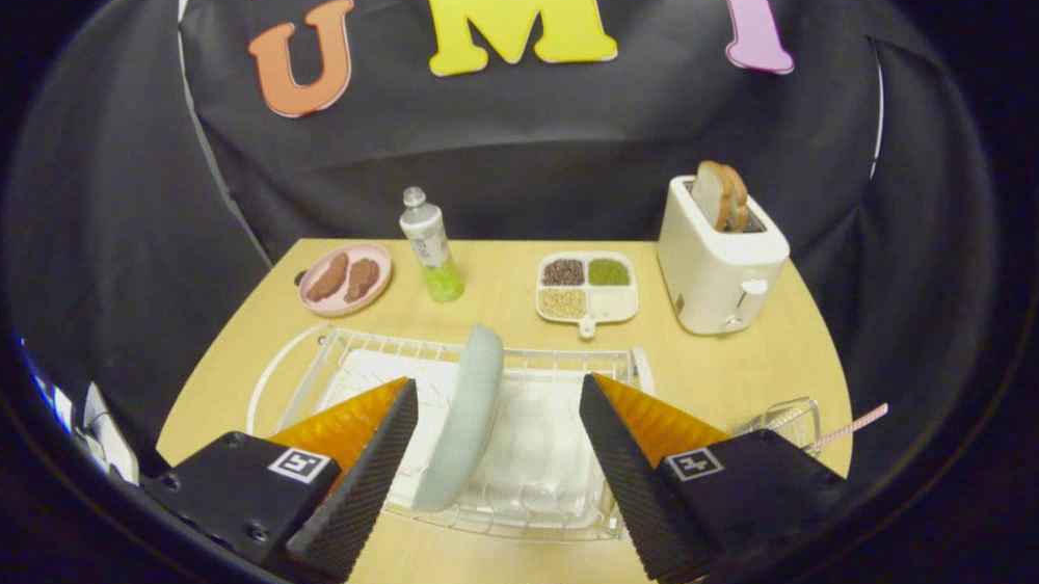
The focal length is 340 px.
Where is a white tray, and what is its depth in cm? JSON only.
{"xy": [586, 287], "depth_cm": 55.7}
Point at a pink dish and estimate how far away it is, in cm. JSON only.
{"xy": [346, 279], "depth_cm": 63.1}
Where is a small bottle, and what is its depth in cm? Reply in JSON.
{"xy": [429, 244], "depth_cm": 48.6}
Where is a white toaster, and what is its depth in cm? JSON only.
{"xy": [720, 268], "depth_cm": 35.2}
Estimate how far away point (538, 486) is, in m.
0.271
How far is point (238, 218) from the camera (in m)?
0.775
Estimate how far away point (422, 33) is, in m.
0.490
